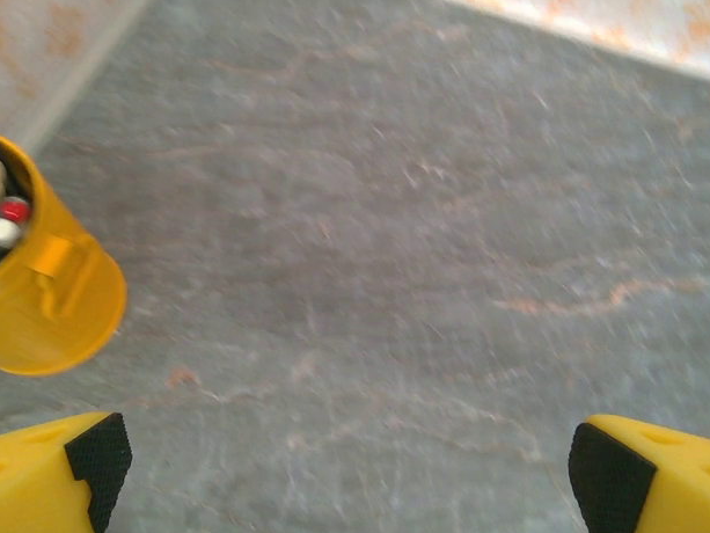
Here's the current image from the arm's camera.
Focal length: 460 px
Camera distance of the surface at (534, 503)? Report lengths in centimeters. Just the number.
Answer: 27.7
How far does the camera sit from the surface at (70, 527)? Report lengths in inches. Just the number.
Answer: 2.9
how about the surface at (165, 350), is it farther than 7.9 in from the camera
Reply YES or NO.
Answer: YES
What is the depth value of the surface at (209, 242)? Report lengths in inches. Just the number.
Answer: 12.6
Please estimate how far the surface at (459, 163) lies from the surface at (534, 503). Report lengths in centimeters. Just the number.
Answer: 25.2
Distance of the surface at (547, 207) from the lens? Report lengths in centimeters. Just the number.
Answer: 37.2
